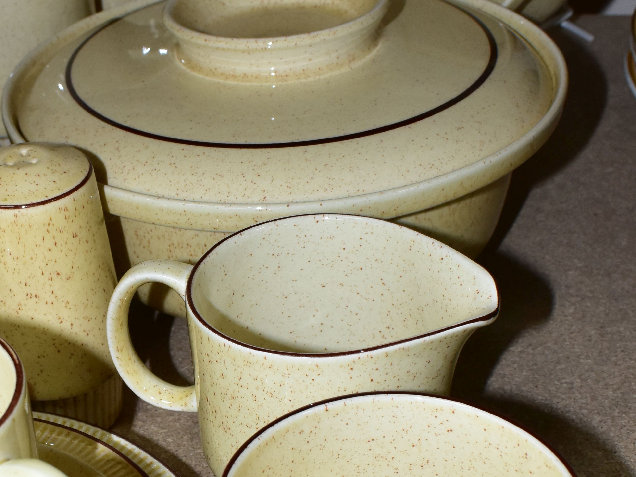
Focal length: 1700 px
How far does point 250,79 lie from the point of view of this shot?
67.7 cm from the camera.

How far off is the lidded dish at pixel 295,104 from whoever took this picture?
It's roughly 65.9 cm from the lens.

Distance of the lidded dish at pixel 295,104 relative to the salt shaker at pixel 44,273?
Somewhere around 11.9 cm.

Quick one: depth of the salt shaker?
It's about 63.6 cm away.

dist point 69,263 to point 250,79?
Estimated: 10.9 cm.

